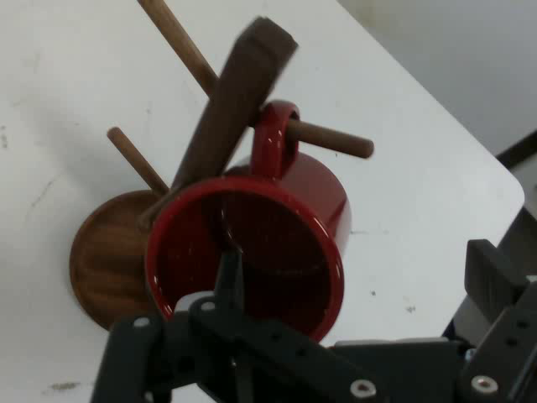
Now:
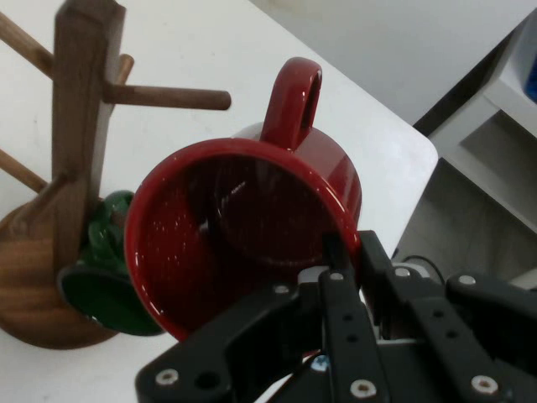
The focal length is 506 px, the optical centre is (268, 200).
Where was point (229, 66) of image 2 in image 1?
[324, 85]
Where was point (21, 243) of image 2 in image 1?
[115, 228]
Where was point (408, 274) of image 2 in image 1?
on the gripper
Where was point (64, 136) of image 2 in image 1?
[203, 149]
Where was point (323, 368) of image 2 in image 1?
on the gripper
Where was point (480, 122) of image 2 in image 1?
out of view
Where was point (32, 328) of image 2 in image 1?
[113, 312]
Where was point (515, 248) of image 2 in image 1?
out of view
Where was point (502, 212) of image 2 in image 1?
out of view
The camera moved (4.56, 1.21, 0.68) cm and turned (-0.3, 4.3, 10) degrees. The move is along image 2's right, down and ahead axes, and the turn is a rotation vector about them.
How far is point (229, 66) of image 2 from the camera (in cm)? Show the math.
In image 1: (324, 85)
Lens distortion: small
Corrected for the turn = (324, 85) rotated by (0.3, -4.3, -10) degrees = (265, 78)
Shift in x = 265 − 229 = 36 px
Pixels from centre = 265 − 268 = -3 px
Depth = (focal length × move right − pixels from centre × move ahead) / shift = (506 × 4.56 − (-3) × 0.68) / 36 = (2307.36 − (-2.04)) / 36 = 2309.4 / 36 = 64.2 cm
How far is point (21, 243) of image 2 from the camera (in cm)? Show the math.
In image 1: (115, 228)
Lens distortion: small
Corrected for the turn = (115, 228) rotated by (0.3, -4.3, -10) degrees = (80, 256)
Shift in x = 80 − 21 = 59 px
Pixels from centre = 80 − 268 = -188 px
Depth = (focal length × move right − pixels from centre × move ahead) / shift = (506 × 4.56 − (-188) × 0.68) / 59 = (2307.36 − (-127.84)) / 59 = 2435.2 / 59 = 41.3 cm
